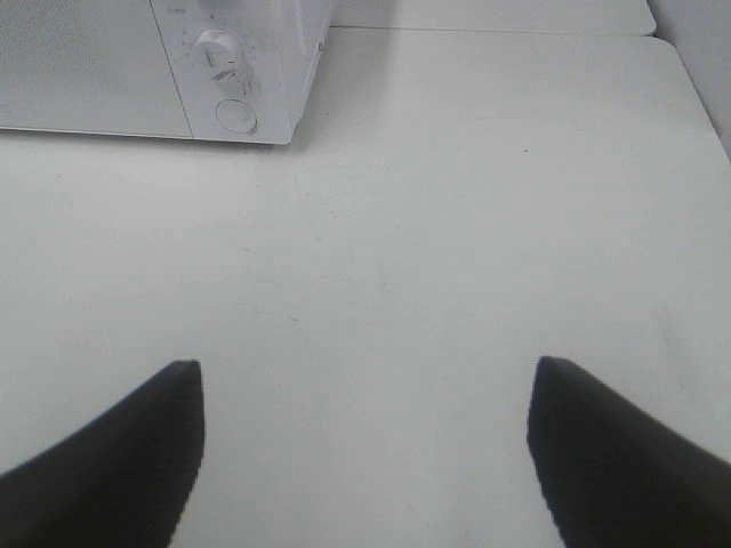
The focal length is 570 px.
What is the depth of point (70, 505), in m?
0.068
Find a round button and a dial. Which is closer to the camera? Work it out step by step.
Round button: at (237, 117), depth ≈ 50.6 cm
Dial: at (219, 54), depth ≈ 44.2 cm
Compare the depths: 44.2 < 50.6
Answer: dial
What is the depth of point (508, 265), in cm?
44.7
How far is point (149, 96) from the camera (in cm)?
50.2
